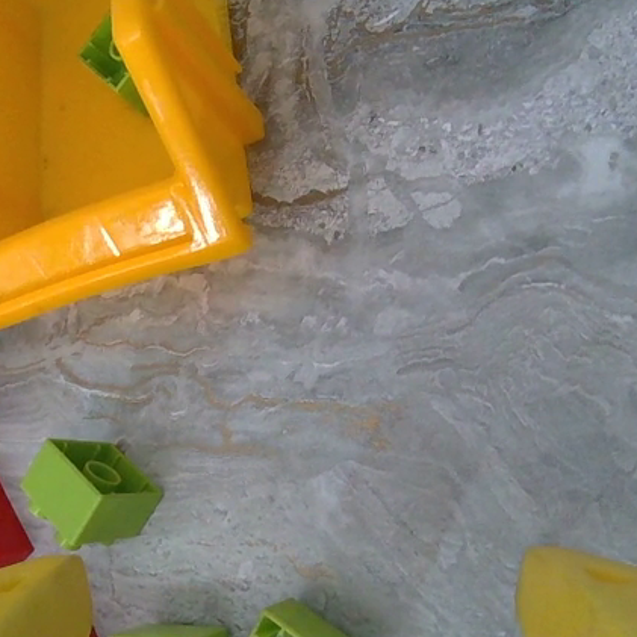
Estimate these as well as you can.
In the real scene, the lime green lego seen at column 80, row 484 and the orange bin seen at column 14, row 182 are separated by 5 in, point to point.
